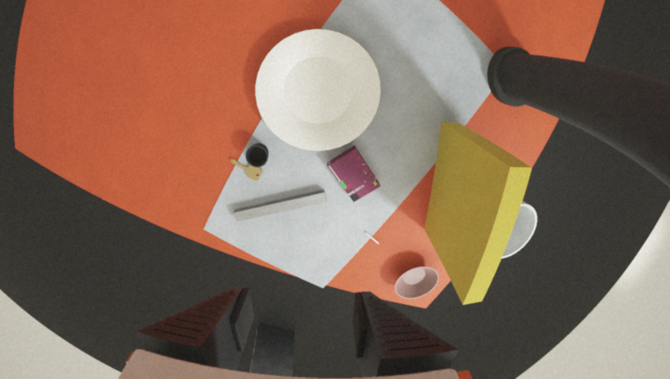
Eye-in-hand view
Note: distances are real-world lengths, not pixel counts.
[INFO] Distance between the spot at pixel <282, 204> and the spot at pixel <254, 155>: 8.2 cm
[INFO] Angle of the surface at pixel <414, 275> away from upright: 90°
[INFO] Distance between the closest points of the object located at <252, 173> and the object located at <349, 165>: 9.2 cm
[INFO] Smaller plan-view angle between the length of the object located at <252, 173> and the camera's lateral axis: 33°
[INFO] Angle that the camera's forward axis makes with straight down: 27°
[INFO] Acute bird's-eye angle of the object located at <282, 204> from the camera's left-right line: 13°
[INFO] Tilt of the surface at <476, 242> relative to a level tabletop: 90°
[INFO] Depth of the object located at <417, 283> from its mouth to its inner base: 1.9 cm
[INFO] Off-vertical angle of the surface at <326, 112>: 90°
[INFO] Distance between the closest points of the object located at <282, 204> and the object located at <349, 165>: 2.7 cm
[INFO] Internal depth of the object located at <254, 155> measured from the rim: 1.5 cm
